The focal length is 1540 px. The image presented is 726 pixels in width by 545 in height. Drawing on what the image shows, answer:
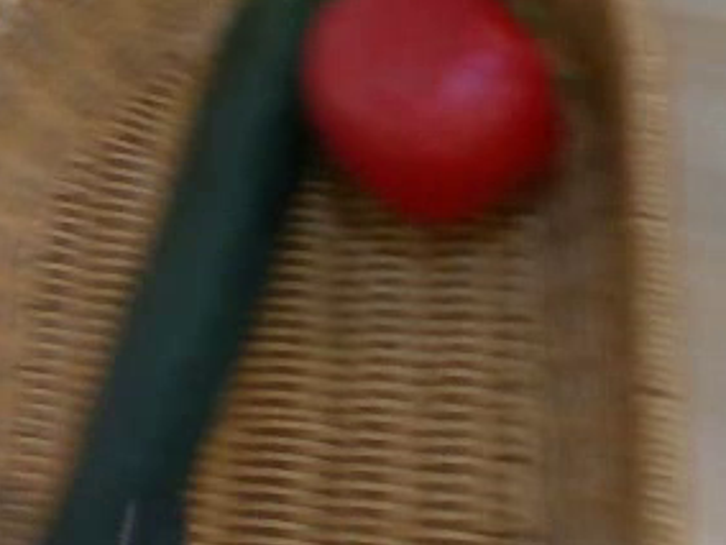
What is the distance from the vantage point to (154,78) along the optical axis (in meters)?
0.532

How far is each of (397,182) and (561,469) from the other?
9.1cm

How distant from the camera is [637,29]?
0.405 m

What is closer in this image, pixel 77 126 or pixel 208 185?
pixel 208 185

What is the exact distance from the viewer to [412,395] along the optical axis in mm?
464

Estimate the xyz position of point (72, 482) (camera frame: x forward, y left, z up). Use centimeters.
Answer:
(42.6, 8.1, -5.9)

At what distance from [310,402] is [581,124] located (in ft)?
0.381

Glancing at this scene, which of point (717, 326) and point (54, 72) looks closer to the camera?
point (717, 326)

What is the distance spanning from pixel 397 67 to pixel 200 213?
0.073 metres

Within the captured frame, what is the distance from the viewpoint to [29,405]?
1.619 ft

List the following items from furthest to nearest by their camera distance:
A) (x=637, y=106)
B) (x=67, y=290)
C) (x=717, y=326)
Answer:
1. (x=67, y=290)
2. (x=717, y=326)
3. (x=637, y=106)

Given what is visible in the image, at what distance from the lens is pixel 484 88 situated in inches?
16.65

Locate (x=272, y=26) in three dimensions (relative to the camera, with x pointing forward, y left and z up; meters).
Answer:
(0.479, 0.028, 0.076)

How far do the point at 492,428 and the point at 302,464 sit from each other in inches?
2.30

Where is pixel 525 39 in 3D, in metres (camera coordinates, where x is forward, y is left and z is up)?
(0.432, -0.044, 0.064)

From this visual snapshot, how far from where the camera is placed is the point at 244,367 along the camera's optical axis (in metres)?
0.483

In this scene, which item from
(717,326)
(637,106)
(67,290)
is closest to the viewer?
(637,106)

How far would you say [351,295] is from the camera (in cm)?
48.3

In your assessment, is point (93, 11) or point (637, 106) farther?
point (93, 11)

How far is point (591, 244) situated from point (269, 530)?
12.7 cm

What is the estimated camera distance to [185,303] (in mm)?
440

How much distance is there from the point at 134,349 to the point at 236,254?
1.62 inches

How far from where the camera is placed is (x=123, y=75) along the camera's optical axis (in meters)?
0.531
